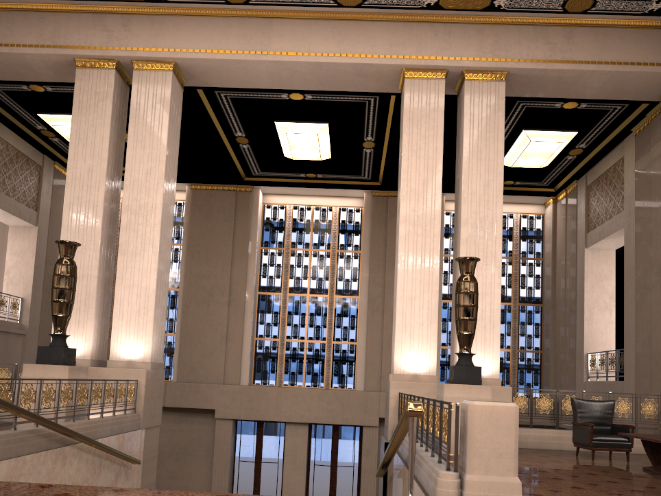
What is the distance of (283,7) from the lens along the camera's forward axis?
10935 millimetres

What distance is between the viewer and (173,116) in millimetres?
11118

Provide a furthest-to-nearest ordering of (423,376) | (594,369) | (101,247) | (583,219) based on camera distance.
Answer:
(583,219)
(594,369)
(101,247)
(423,376)

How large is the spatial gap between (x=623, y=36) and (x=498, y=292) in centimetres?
488

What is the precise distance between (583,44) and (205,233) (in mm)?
10701

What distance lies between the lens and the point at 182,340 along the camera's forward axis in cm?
1671

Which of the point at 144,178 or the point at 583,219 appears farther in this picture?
the point at 583,219

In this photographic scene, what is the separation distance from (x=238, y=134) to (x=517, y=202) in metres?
8.43

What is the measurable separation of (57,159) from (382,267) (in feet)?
30.1

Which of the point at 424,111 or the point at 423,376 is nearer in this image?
the point at 423,376

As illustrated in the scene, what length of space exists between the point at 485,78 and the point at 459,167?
5.09 ft

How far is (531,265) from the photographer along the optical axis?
57.5 ft

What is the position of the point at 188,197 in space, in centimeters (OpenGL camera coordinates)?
(-409, 141, -1768)

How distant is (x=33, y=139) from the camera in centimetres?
1518

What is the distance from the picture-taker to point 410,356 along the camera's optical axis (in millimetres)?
9839

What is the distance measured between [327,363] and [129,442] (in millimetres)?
8661

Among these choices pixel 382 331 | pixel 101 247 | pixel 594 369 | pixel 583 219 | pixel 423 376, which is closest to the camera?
pixel 423 376

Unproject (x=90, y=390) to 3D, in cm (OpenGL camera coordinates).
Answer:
(-318, -187, -783)

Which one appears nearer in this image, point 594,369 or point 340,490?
point 594,369

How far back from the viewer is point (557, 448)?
9.30 metres

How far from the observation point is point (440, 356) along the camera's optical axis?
1703 cm

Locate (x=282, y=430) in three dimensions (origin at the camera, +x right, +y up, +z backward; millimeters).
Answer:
(-1344, -5044, -16293)

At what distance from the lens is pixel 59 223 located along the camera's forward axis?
16656 mm
